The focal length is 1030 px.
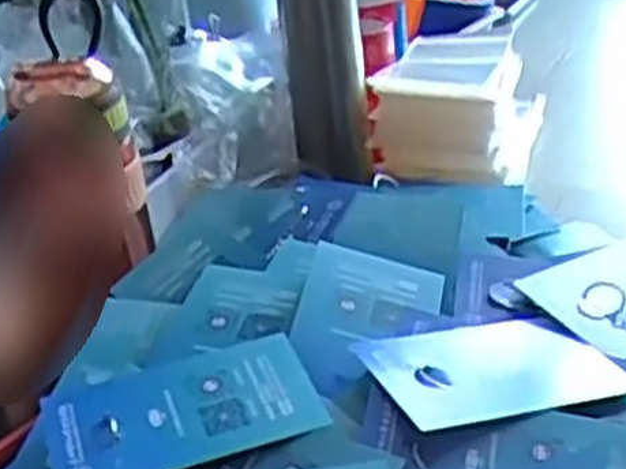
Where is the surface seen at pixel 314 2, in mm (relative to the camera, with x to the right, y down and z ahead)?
(1, -194, 856)

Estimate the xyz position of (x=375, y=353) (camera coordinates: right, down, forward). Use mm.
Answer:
(33, 63, 548)

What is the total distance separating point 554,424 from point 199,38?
53.6cm

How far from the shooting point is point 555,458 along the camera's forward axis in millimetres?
497

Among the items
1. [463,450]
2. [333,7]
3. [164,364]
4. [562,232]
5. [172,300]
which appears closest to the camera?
[463,450]

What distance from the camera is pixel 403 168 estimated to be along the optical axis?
0.917 meters

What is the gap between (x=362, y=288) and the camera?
620 mm

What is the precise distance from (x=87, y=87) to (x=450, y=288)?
0.264 m

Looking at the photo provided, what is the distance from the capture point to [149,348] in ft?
1.977

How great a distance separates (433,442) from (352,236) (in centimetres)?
19.4

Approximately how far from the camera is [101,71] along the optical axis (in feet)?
2.107

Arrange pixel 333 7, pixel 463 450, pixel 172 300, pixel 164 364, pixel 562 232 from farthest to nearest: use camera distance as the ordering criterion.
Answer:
pixel 333 7, pixel 562 232, pixel 172 300, pixel 164 364, pixel 463 450

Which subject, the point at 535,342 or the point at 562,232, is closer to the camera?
the point at 535,342

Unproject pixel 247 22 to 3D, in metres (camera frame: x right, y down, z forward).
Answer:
(-0.068, -0.221, 1.066)

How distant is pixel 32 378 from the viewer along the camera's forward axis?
2.302 feet

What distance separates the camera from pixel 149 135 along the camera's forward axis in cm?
85.1

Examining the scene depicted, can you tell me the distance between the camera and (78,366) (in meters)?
0.601

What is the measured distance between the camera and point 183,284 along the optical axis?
653mm

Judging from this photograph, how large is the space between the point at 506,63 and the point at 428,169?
18.5 centimetres

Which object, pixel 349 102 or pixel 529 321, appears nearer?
pixel 529 321

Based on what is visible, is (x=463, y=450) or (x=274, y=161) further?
(x=274, y=161)

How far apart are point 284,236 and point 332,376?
155 mm

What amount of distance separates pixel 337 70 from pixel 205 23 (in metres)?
0.144
